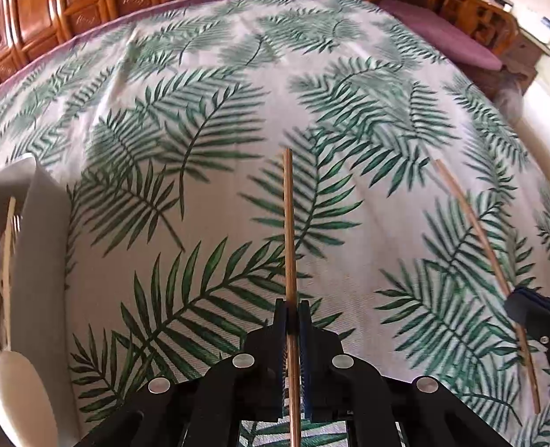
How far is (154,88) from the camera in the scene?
24.3cm

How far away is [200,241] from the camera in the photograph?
16.5 cm

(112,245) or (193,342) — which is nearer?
(193,342)

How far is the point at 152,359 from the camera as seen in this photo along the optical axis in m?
0.130

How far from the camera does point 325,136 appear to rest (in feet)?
0.690

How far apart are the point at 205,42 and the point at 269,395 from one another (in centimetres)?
37.9

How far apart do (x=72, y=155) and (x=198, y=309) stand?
0.198 metres

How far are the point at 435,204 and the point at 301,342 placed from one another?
6.33 inches

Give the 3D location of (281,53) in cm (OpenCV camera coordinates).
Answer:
(0.5, -20.1, 27.6)

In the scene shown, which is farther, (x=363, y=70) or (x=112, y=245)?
(x=363, y=70)

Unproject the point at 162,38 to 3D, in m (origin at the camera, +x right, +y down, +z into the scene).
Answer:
(-0.170, -0.276, 0.309)

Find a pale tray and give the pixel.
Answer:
(46, 249)

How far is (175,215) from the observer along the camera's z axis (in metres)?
0.173

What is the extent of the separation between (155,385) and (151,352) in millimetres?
80

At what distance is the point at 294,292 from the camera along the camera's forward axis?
0.125 m

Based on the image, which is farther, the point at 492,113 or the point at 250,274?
the point at 492,113

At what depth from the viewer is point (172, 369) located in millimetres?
128

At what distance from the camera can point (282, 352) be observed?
3.30 inches

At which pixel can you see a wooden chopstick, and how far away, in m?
(288, 227), 0.144 m
